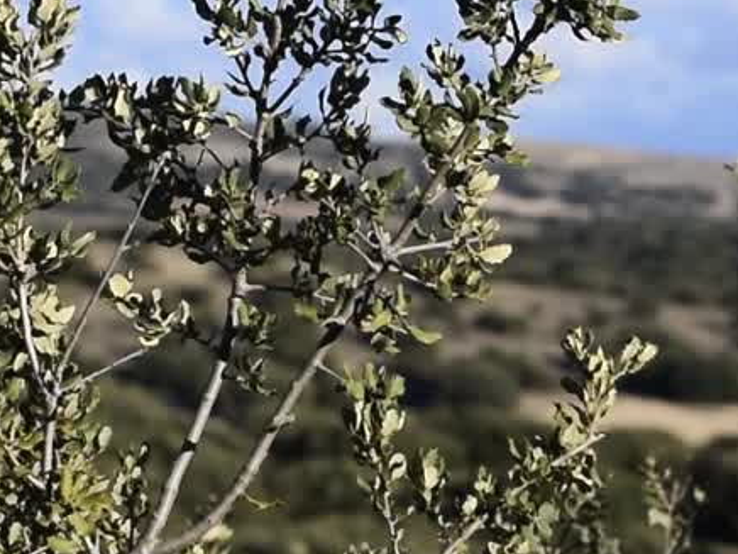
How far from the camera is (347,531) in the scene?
40480mm

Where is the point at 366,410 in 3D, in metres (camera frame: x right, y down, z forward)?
(-0.01, 0.51, 9.62)

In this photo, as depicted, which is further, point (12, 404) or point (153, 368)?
point (153, 368)

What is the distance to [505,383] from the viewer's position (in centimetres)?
6554

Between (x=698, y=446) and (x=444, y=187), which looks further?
(x=698, y=446)

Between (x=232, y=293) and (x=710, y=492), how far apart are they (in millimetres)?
37195

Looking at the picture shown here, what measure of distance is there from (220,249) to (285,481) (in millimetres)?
36305

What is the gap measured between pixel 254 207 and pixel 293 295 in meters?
0.39

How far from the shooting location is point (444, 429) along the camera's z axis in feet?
170

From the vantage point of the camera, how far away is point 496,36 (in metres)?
9.66

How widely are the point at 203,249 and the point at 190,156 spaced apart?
73 centimetres

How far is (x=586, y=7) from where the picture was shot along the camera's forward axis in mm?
9514

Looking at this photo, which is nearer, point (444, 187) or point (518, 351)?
point (444, 187)

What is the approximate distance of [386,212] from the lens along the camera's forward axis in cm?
984

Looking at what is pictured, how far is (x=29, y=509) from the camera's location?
9244mm

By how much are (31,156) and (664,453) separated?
3940cm

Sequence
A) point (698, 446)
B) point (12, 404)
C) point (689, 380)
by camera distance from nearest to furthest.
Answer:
point (12, 404) → point (698, 446) → point (689, 380)

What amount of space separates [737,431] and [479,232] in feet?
175

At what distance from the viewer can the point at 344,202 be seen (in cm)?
984

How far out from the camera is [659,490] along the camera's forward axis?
624 inches

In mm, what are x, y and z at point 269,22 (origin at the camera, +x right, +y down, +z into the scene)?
(-403, -1032, 10141)

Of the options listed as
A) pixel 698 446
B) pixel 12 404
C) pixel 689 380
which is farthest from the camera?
pixel 689 380

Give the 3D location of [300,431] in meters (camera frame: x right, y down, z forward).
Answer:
(-1.46, 3.28, 53.64)
